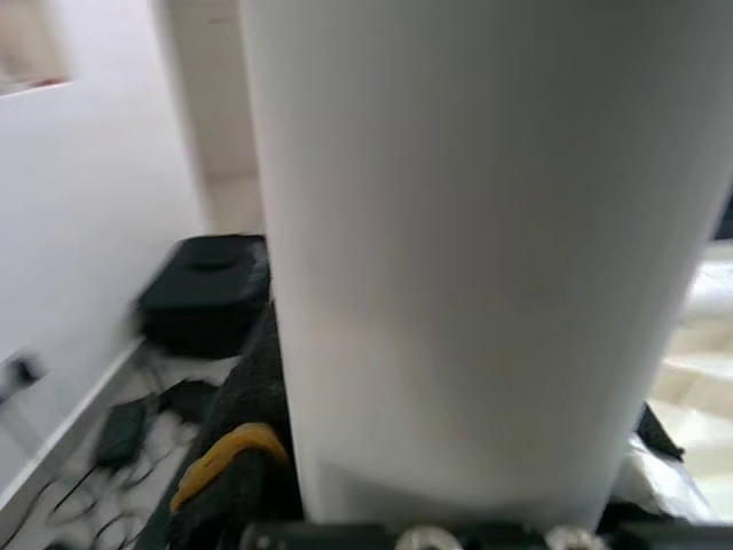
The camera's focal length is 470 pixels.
the point at column 355, row 479 camera depth: 7.4 centimetres
camera range to the point at column 428, row 473: 7.0 centimetres
d(the point at column 557, row 456, the point at column 727, row 139): 4.6 centimetres
depth at the point at column 483, row 465: 6.8 centimetres
Distance (the point at column 272, row 519, the point at column 428, row 473): 2.7 centimetres
measured depth of the point at column 272, row 519: 7.4 centimetres
the point at column 436, row 402 to the point at column 355, row 479 dist: 2.2 centimetres
range to the point at column 557, row 456: 6.6 centimetres
